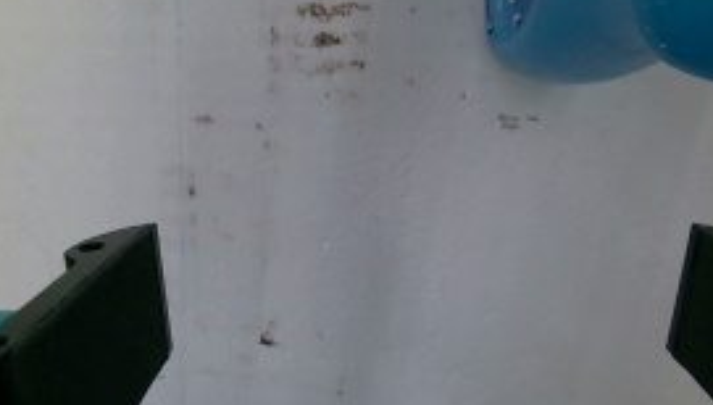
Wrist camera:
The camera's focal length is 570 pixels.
What is the depth value of the spot at x=269, y=188?
=> approximately 247 mm
Checking: how far is the spot at x=514, y=395 from my camera right now?
=> approximately 259 mm
depth from camera for the spot at x=574, y=269
=> approximately 244 mm
